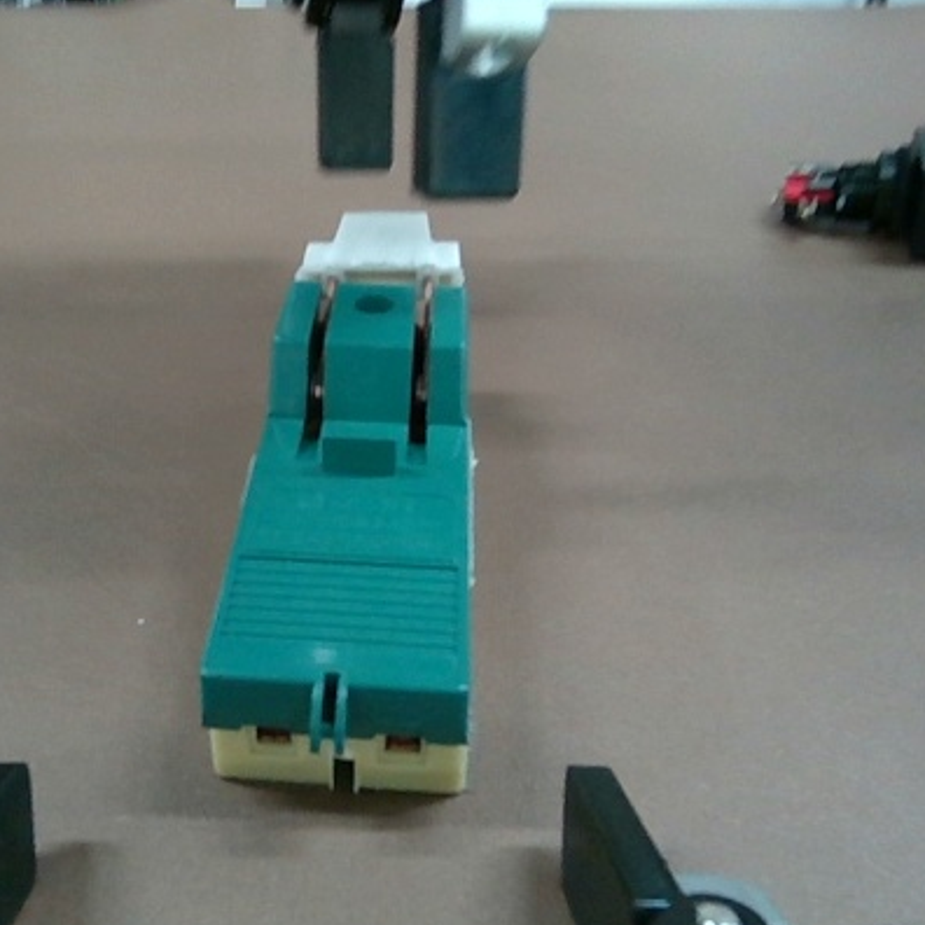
Input: Check which of the load switch and the white lever is farther from the camera.
[A] the white lever [B] the load switch
Output: A
Input: Check whether the width of the load switch is under 2.6cm.
[A] No [B] Yes
Output: A
